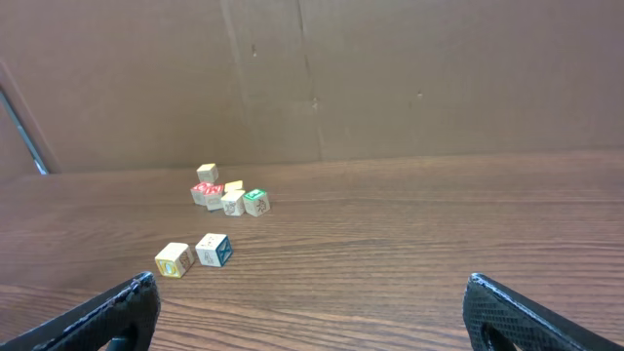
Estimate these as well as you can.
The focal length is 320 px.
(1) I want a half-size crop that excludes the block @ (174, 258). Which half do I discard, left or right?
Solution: left
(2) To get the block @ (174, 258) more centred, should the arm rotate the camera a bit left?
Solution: yes
